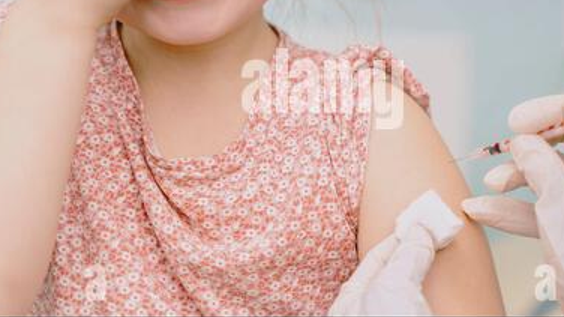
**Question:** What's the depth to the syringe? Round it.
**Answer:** 29 inches, roughly.

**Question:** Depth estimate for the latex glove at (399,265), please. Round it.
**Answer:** 27 inches.

